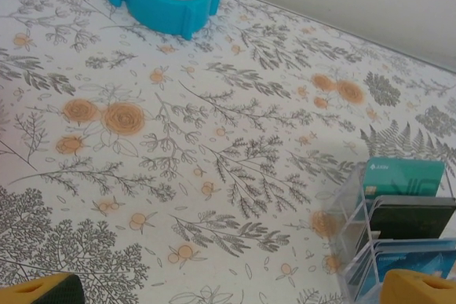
Q1. Tell me the sideways offset of the blue clock at (169, 2) relative to the end effector. Measure in meters.
A1. left by 0.067 m

Q2. Depth of the blue clock at (169, 2) from the viewer, in meters?
A2. approx. 0.343 m

Q3. image from the wrist: is it up or down to get on the blue clock at (169, 2)
A3. up

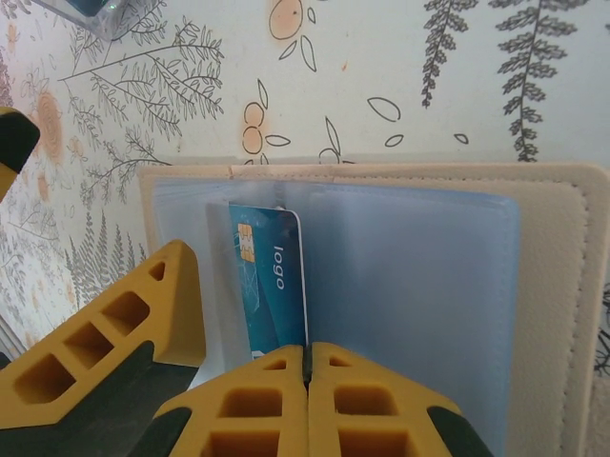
Q4. Tell me the sideways offset of the card holder at (410, 276) relative to the end effector. Measure in meters.
A4. right by 0.024 m

Q5. Depth of the card holder at (410, 276) from the viewer, in meters?
A5. approx. 0.089 m

Q6. image from the wrist: is it up or down to get on the card holder at (410, 276)
A6. up

